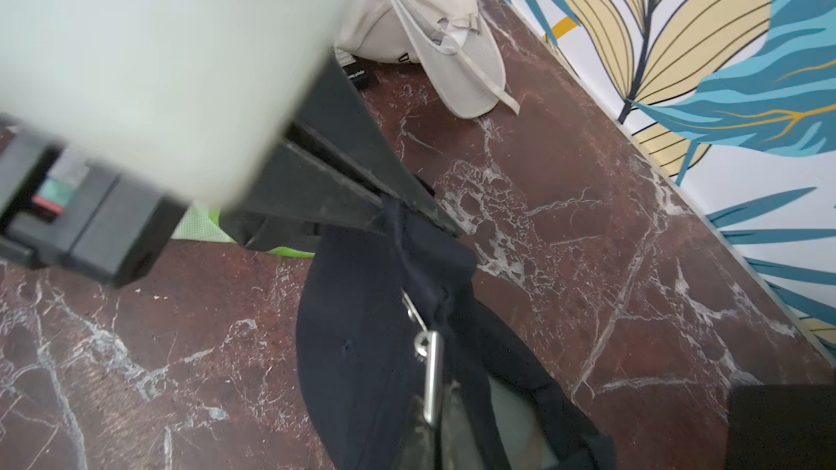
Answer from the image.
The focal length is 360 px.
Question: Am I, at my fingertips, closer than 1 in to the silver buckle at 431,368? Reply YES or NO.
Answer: YES

